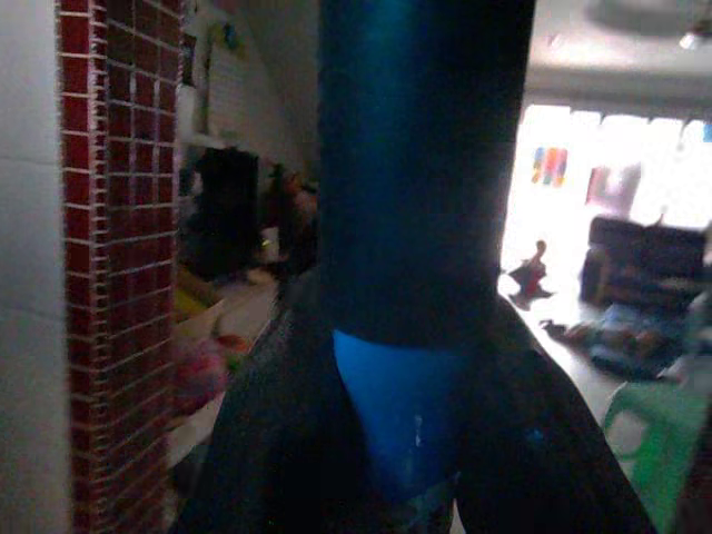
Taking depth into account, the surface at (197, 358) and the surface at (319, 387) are 111.8 centimeters apart.
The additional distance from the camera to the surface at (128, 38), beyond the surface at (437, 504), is 60.1 centimeters.
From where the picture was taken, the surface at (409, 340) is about 6.1 centimeters away.
